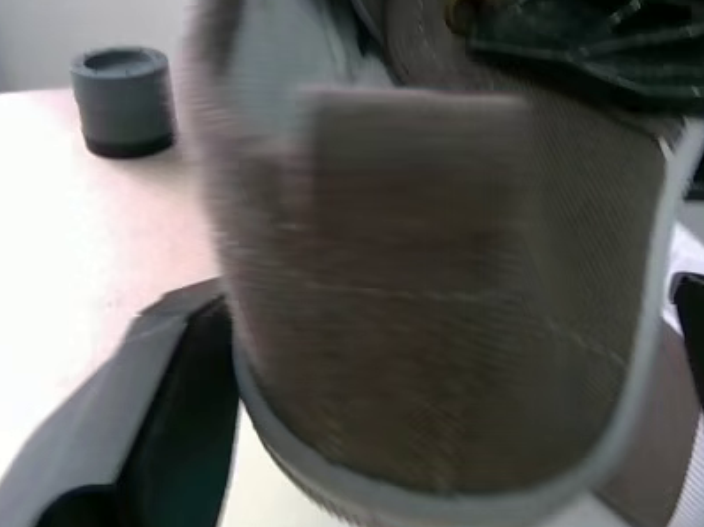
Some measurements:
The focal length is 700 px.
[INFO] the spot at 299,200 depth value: 7.1 cm
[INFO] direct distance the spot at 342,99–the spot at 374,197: 1.0 cm
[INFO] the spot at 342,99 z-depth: 7.1 cm
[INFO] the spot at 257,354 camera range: 8.0 cm
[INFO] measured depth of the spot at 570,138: 8.6 cm
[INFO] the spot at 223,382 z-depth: 8.5 cm
